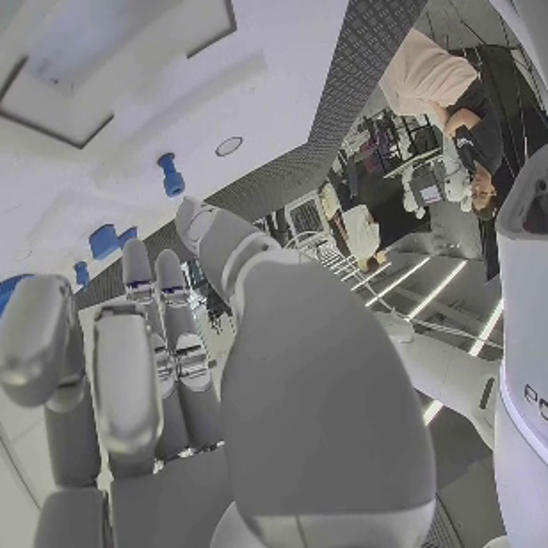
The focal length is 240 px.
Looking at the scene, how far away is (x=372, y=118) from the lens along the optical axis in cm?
220.8

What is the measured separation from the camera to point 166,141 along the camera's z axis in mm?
125

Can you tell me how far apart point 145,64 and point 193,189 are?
0.142 meters

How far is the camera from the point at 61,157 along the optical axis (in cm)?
8.1

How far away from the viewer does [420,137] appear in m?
2.185

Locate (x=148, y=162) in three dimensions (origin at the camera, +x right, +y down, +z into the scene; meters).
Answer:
(-0.077, -0.059, 0.133)

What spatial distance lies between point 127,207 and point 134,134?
0.078 metres

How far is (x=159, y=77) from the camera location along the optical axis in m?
0.082

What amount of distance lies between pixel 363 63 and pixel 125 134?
0.583 ft

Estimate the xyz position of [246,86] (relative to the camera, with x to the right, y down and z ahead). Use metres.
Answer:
(-0.013, -0.086, 0.122)

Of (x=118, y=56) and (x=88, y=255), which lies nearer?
(x=118, y=56)

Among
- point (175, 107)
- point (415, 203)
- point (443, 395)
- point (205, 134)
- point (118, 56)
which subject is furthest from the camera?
point (415, 203)

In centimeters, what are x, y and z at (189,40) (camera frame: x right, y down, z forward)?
(-2.9, -7.4, 7.4)

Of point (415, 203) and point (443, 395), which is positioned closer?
point (443, 395)

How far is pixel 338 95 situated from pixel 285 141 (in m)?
0.064

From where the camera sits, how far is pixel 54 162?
80 mm

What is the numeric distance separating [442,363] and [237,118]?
47.9 cm

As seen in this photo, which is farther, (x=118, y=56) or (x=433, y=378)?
(x=433, y=378)

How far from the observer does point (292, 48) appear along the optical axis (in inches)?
4.38

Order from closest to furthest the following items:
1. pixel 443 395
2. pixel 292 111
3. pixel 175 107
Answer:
pixel 175 107 < pixel 292 111 < pixel 443 395

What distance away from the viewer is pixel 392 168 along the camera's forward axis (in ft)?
7.405

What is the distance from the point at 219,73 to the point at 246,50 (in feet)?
0.051

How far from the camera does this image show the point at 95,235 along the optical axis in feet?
0.530
